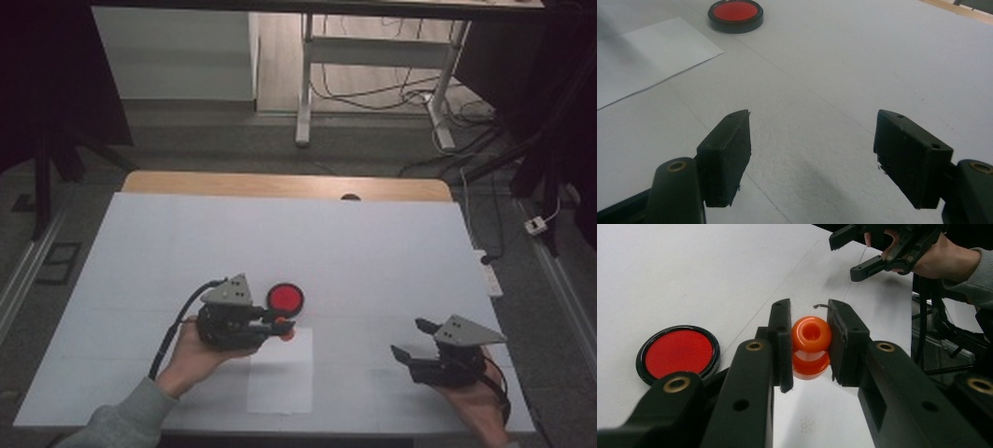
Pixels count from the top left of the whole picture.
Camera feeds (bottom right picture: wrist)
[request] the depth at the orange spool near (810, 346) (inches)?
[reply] Looks like 3.9 in.
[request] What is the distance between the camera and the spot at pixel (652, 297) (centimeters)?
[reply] Its depth is about 23.3 cm.
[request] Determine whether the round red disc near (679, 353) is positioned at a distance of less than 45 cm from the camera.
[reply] yes
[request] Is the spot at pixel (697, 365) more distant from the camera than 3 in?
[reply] yes
